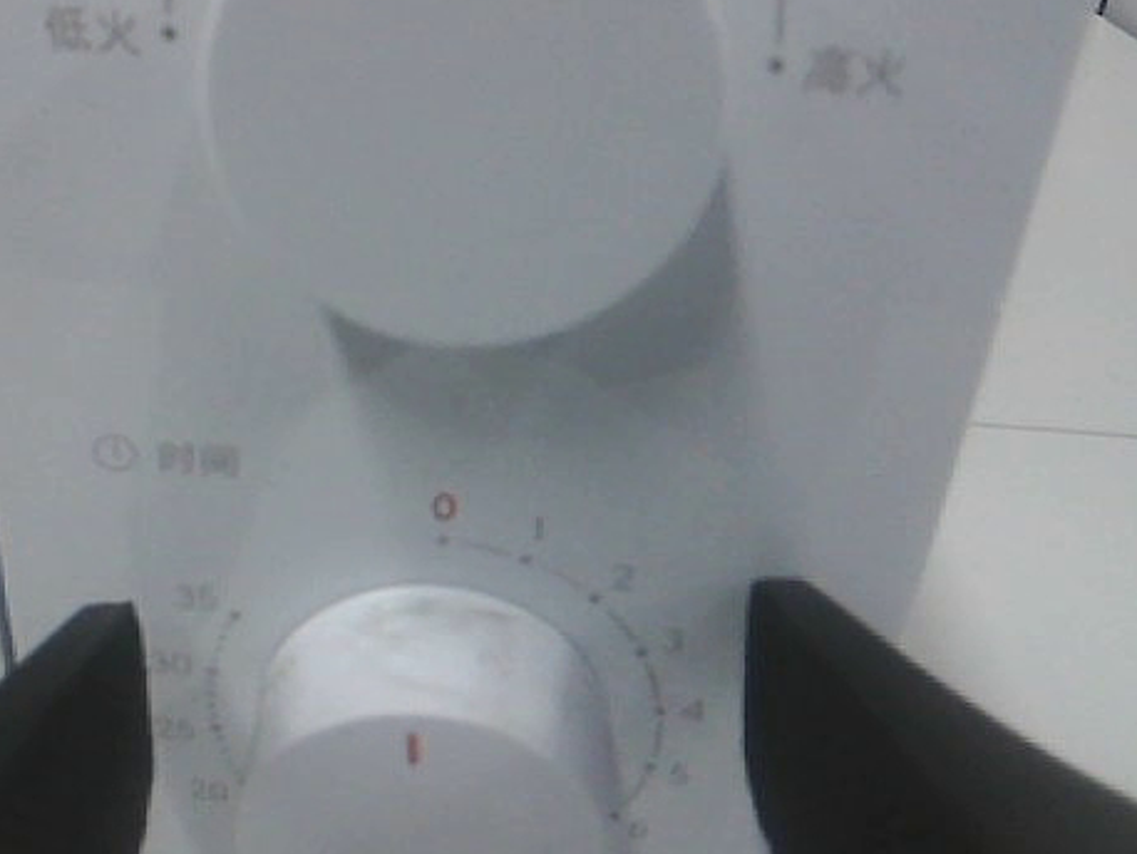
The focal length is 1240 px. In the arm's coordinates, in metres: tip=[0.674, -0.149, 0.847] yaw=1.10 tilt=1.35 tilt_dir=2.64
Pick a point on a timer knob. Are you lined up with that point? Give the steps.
Timer knob: pixel (418, 755)
Going straight down, the gripper lands at: (433, 673)
Offset right in the picture: about -0.001 m
Offset up in the picture: about -0.009 m
Picture right, in the arm's axes = (cos(yaw), sin(yaw)) = (cos(1.10), sin(1.10)) = (0.454, 0.891)
Picture up, in the arm's axes = (-sin(yaw), cos(yaw)) = (-0.891, 0.454)
Move = offset right * picture right + offset up * picture up = -0.001 * (0.454, 0.891) + (-0.009) * (-0.891, 0.454) = (0.008, -0.005) m
Target = tip + move = (0.674, -0.149) + (0.008, -0.005) = (0.682, -0.154) m
Length of the move = sqrt(0.008^2 + (-0.005)^2) = 0.009 m
Lined up (within 0.02 m)? 0.009 < 0.02, so yes
